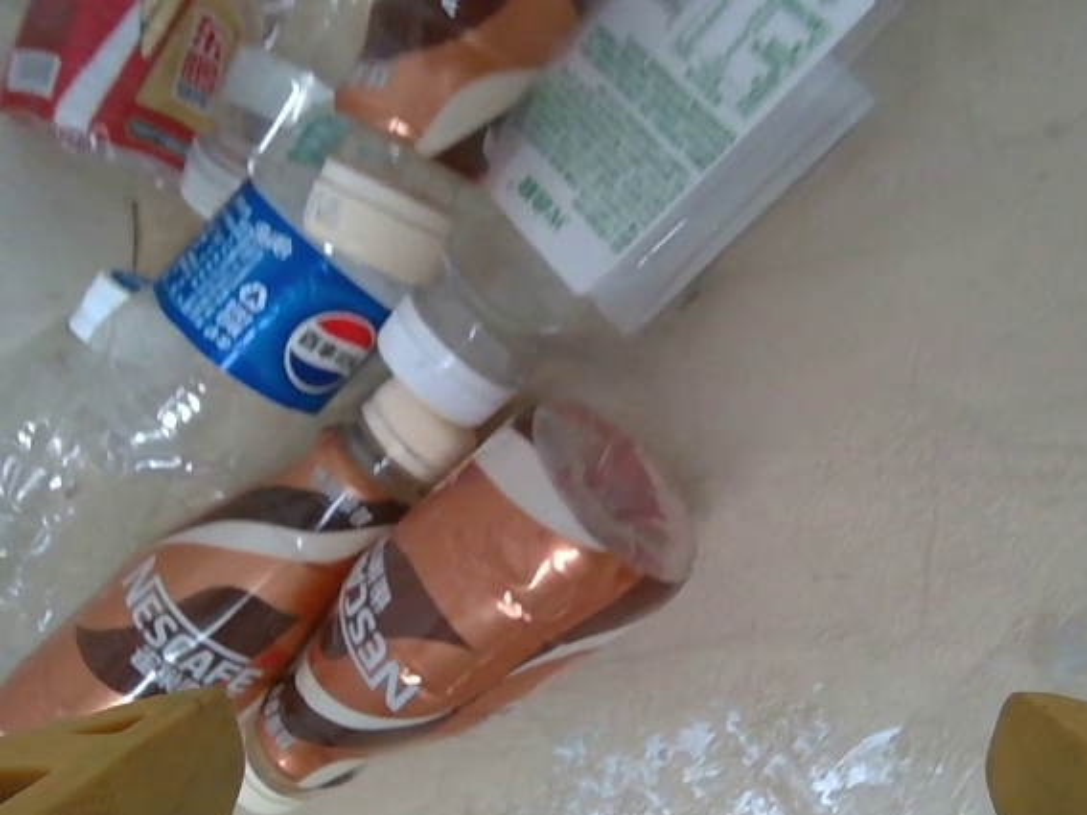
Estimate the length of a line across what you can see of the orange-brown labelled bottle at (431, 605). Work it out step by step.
Actual span ≈ 5.0 cm
Opposite edges: (386, 537), (498, 706)
Apparent span = √((498 − 386)² + (706 − 537)²) = 203 px
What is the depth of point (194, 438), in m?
0.215
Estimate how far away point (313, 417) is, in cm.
21.7
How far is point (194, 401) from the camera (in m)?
0.209
